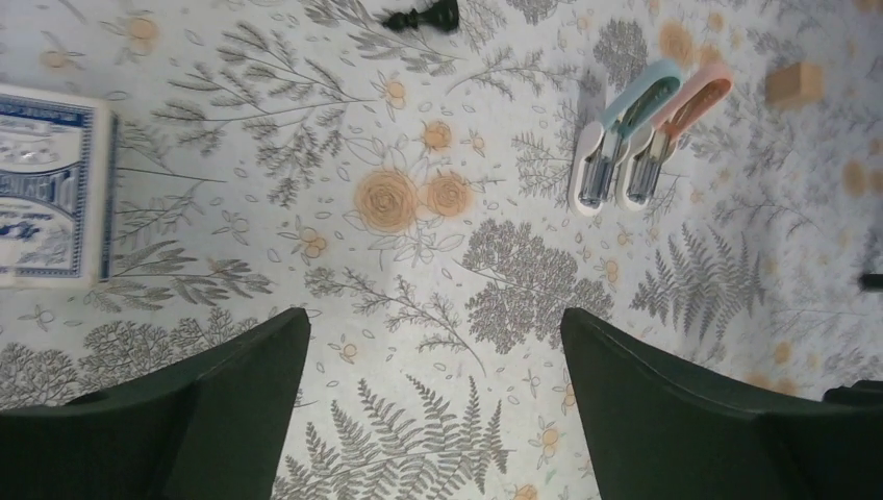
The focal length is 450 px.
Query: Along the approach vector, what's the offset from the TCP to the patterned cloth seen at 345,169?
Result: 0.131 metres from the fingertips.
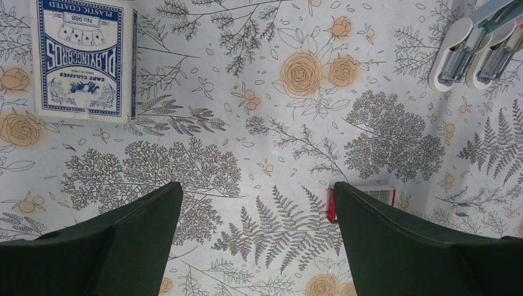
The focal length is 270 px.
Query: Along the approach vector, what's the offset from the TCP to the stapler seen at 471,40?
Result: 0.156 metres from the fingertips.
